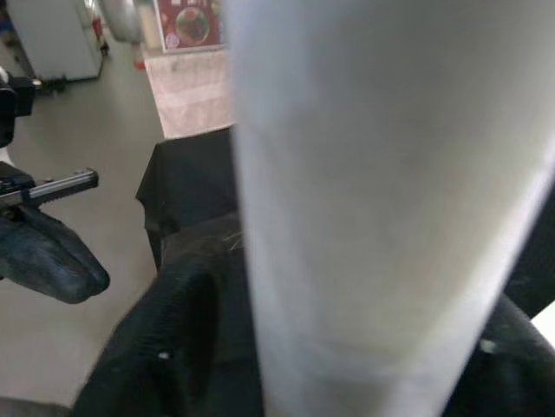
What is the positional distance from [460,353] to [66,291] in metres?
0.158

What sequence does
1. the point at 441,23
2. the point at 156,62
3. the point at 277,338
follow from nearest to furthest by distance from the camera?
the point at 441,23 < the point at 277,338 < the point at 156,62

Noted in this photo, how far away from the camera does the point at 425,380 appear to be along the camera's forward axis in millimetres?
59

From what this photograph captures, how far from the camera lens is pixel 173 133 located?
2.770 ft

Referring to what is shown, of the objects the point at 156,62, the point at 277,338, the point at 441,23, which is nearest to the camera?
the point at 441,23

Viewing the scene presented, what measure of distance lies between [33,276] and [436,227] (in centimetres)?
17.8

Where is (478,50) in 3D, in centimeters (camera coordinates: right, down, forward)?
(2.2, -1.7, 3.9)

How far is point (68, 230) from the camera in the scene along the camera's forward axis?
0.620 feet

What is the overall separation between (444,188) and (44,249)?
184 millimetres

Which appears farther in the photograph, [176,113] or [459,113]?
[176,113]

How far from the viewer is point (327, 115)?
0.148ft

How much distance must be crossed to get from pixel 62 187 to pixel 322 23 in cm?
22.2

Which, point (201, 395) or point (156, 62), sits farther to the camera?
point (156, 62)

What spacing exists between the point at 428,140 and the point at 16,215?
22.6 cm

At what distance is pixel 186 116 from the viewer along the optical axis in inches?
32.83

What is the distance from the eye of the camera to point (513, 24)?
0.126ft

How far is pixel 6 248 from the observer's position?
0.170m

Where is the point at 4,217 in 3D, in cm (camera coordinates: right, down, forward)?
(-14.7, 0.7, 18.8)

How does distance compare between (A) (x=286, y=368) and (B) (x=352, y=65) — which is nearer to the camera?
(B) (x=352, y=65)

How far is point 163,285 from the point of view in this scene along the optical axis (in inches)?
2.78

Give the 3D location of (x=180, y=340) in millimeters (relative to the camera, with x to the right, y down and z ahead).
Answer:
(-18, 24, 64)

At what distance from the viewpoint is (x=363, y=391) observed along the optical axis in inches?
2.30
